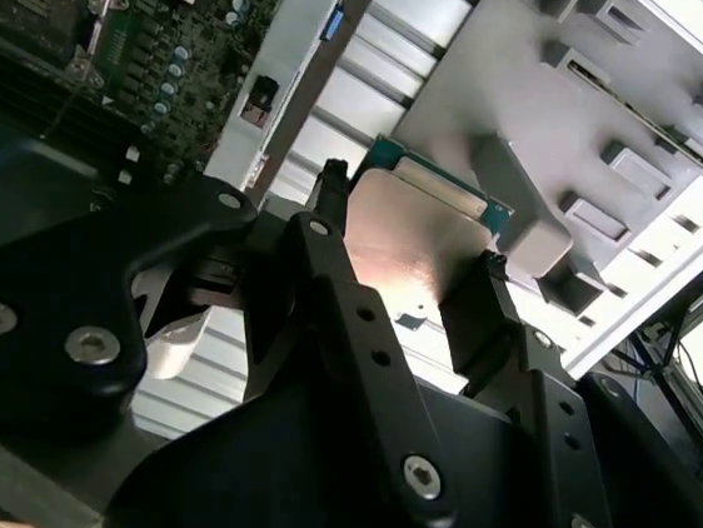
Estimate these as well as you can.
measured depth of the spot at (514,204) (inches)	11.0
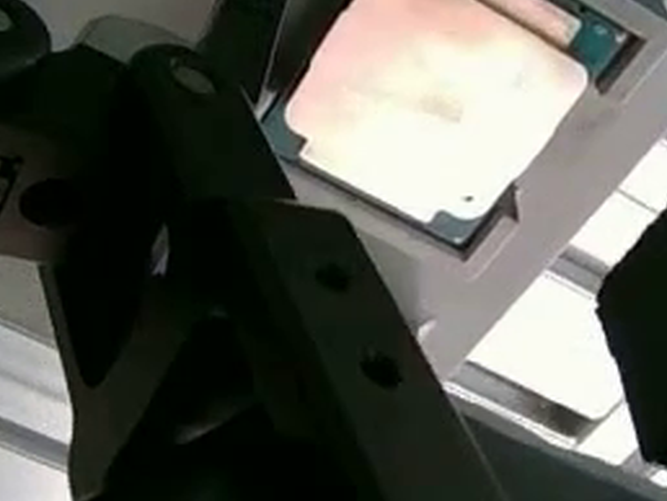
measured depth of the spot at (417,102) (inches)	7.0
